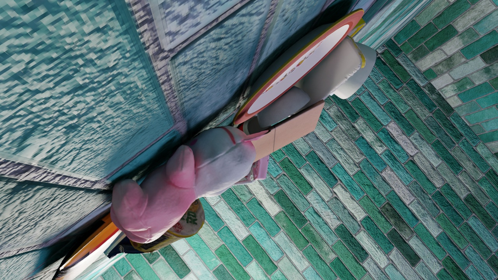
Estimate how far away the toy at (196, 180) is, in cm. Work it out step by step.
Endpoints: (119, 228), (268, 130)
Physical size ~ 23.4 cm
Apparent size = sqrt((268 - 119)**2 + (228 - 130)**2) = 178 px
Focal length ~ 360 px
Distance from the camera = focal length * physical size / apparent size = 360 * 23.4 / 178 = 47.3 cm
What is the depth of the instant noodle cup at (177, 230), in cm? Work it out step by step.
Endpoints: (134, 249), (203, 207)
Physical size ~ 13.3 cm
Apparent size = sqrt((203 - 134)**2 + (249 - 207)**2) = 81 px
Distance from the camera = focal length * physical size / apparent size = 360 * 13.3 / 81 = 59.1 cm
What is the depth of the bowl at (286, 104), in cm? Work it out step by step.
Endpoints: (259, 126), (305, 92)
Physical size ~ 10.4 cm
Apparent size = sqrt((305 - 259)**2 + (126 - 92)**2) = 57 px
Distance from the camera = focal length * physical size / apparent size = 360 * 10.4 / 57 = 65.7 cm
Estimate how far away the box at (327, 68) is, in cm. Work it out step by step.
Endpoints: (298, 111), (363, 54)
Physical size ~ 16.0 cm
Apparent size = sqrt((363 - 298)**2 + (111 - 54)**2) = 86 px
Distance from the camera = focal length * physical size / apparent size = 360 * 16.0 / 86 = 67.0 cm
